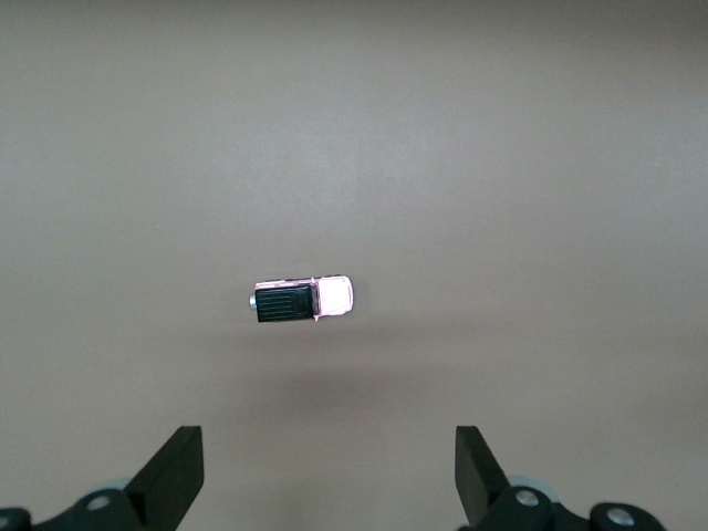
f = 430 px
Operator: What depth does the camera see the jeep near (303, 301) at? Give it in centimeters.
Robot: 54.0 centimeters.
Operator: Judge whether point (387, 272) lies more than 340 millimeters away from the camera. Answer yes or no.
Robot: Yes.
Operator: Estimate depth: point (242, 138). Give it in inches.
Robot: 22.0 inches.
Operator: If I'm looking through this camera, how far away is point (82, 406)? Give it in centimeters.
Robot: 58.5 centimeters.
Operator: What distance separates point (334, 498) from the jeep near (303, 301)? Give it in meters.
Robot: 0.299 meters.
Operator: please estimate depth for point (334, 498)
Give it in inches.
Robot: 24.1 inches.
